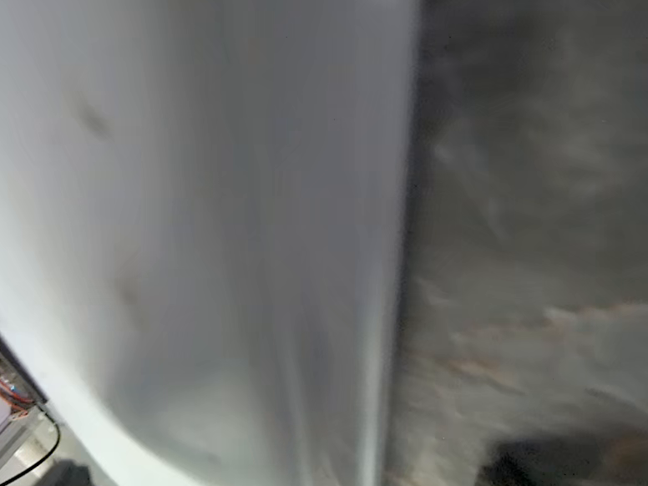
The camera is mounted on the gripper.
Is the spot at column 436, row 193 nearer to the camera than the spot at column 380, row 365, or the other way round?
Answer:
The spot at column 436, row 193 is in front.
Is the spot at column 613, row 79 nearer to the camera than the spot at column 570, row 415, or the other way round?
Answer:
The spot at column 613, row 79 is in front.
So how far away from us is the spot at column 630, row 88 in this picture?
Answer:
Roughly 0.048 metres from the viewpoint.
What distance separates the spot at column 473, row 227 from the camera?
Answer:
Its depth is about 0.068 metres.
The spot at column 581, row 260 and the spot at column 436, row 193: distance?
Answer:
The distance is about 0.016 metres.
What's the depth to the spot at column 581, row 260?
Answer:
About 0.063 metres from the camera.
